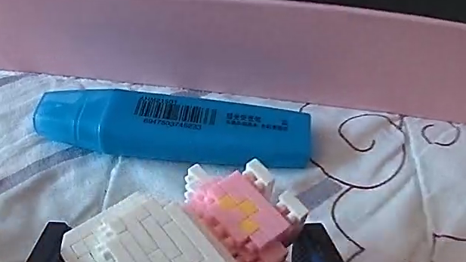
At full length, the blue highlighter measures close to 10.2 cm.
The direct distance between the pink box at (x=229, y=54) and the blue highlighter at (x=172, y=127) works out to 3.5 cm.
